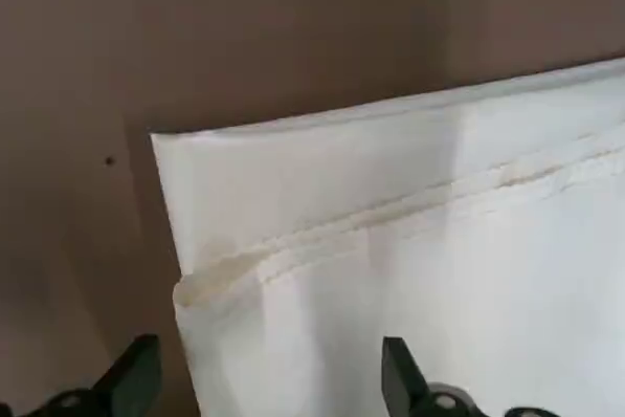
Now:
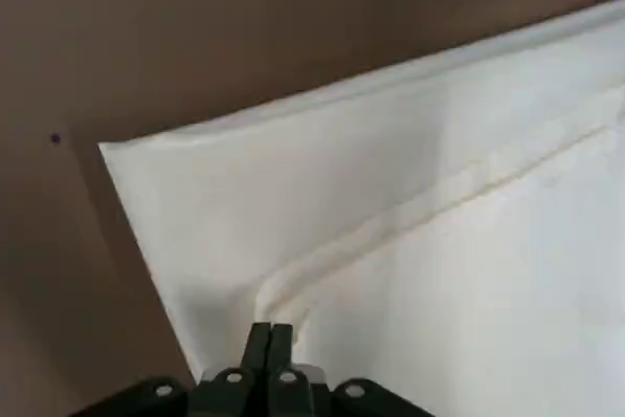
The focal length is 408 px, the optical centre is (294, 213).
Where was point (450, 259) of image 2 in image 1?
[464, 282]
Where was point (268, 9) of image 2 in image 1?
[308, 54]
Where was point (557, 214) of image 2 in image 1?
[563, 242]
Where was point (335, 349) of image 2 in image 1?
[356, 365]
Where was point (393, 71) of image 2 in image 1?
[416, 110]
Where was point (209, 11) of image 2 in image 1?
[257, 55]
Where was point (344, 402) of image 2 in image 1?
on the gripper
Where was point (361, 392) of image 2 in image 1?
on the gripper
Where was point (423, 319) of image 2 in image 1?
[437, 338]
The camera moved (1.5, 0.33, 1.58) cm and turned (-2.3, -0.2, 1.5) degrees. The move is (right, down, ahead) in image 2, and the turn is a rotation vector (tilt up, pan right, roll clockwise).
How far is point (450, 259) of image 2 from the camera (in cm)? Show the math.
Match in image 1: (464, 282)
Lens distortion: small
Without the rotation = (464, 282) rotated by (2.3, 0.2, -1.5) degrees = (466, 261)
Parallax in x = 466 − 450 = 16 px
Pixels from centre = 466 − 294 = 172 px
Depth = (focal length × move right − pixels from centre × move ahead) / parallax = (408 × 1.5 − 172 × 1.58) / 16 = (612 − 271.76) / 16 = 340.24 / 16 = 21.3 cm
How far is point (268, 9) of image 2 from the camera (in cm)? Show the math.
Match in image 1: (308, 54)
Lens distortion: small
Without the rotation = (308, 54) rotated by (2.3, 0.2, -1.5) degrees = (305, 34)
Parallax in x = 305 − 268 = 37 px
Pixels from centre = 305 − 294 = 11 px
Depth = (focal length × move right − pixels from centre × move ahead) / parallax = (408 × 1.5 − 11 × 1.58) / 37 = (612 − 17.38) / 37 = 594.62 / 37 = 16.1 cm
